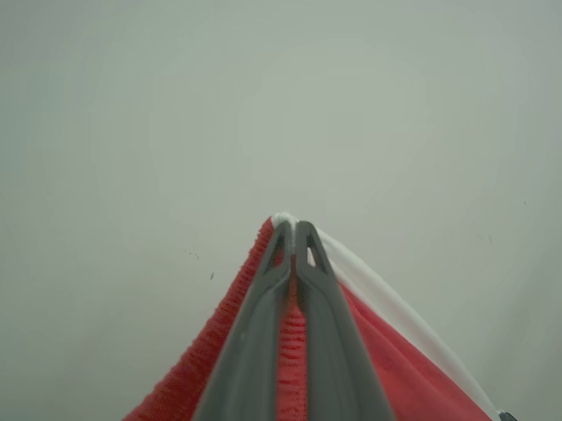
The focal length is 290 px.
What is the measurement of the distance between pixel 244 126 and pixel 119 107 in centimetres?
14.5

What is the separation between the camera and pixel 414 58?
0.45 metres

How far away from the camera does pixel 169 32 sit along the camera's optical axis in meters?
0.34

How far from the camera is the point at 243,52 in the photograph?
356mm

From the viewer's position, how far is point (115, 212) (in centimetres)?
33.5

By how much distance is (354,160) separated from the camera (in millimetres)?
447

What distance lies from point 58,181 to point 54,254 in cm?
8.3

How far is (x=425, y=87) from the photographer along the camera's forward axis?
1.502 feet

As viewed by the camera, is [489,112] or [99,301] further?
[489,112]

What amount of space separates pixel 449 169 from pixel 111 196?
20.76 inches

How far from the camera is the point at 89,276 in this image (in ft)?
1.09

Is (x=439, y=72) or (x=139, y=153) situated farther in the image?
(x=439, y=72)

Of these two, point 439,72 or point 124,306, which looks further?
point 439,72

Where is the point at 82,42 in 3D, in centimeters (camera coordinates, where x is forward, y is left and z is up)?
(31.2, 21.8, 18.5)

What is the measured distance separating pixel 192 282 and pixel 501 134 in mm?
594

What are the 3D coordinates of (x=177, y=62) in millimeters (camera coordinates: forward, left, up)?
(334, 120, 172)

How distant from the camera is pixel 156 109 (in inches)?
12.98

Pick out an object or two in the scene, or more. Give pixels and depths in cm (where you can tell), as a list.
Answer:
- pale wall (149, 117): 32.8 cm
- white band (382, 295)
